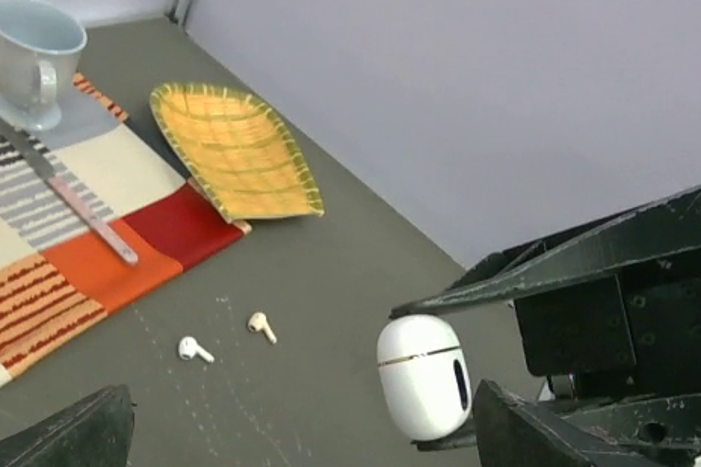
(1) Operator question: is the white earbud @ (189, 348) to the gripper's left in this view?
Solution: Yes.
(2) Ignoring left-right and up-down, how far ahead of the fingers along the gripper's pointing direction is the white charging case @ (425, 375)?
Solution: 1.3 in.
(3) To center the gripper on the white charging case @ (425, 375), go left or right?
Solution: Right.
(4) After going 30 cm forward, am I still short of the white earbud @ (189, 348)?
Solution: No.
